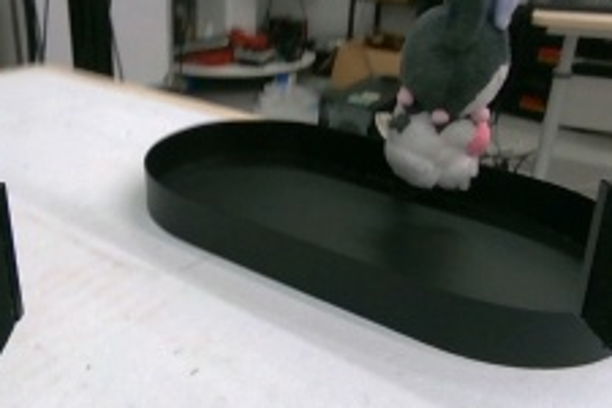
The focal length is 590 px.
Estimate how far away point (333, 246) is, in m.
0.342
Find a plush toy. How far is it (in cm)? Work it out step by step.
Pixel: (455, 53)
Edge pixels: (414, 27), (506, 48)
Size in pixels = √((506 - 414)² + (48 - 27)²) = 94 px
True size ≈ 5.1 cm
Distance = focal length · true size / size in pixels = 590 · 5.1 / 94 = 32.0 cm
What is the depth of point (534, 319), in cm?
23.8
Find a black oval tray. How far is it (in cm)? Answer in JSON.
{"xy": [452, 265], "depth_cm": 32.5}
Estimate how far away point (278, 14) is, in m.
3.544
